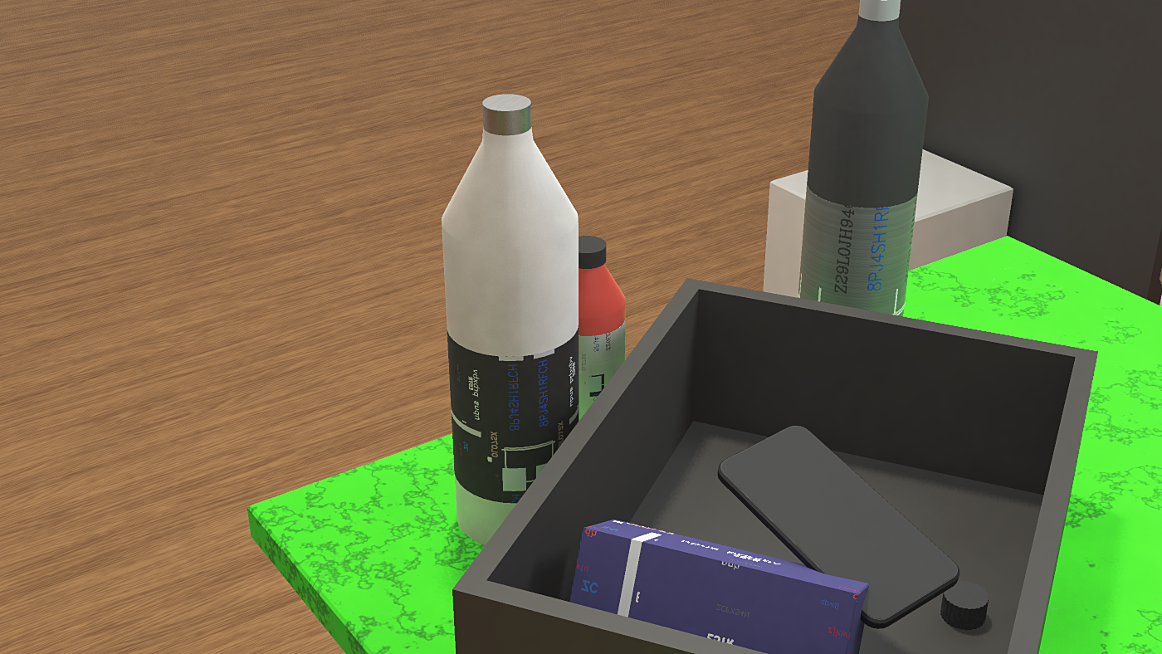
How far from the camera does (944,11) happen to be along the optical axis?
2526 mm

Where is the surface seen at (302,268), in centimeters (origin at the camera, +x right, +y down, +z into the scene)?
(-52.2, -11.0, 279.3)

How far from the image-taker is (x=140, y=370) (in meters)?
2.465

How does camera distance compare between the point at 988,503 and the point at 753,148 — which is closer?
the point at 988,503

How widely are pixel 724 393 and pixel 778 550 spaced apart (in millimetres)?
162

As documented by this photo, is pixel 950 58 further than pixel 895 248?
Yes

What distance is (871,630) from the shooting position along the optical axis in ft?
3.132

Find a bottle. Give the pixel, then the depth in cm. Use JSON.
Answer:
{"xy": [509, 318], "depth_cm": 94.4}

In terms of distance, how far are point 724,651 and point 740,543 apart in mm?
274

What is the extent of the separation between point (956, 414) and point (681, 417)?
0.204 metres

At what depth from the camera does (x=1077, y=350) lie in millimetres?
1034

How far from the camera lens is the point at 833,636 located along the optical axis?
82.9 centimetres

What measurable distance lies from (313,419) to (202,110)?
1.439m

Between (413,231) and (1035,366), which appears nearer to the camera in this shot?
(1035,366)

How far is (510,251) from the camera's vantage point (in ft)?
3.024

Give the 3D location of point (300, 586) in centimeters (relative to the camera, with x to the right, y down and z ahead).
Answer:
(-19.2, 17.8, 102.4)

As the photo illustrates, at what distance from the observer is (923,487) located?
1093 millimetres

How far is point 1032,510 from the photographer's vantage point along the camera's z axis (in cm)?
106.7
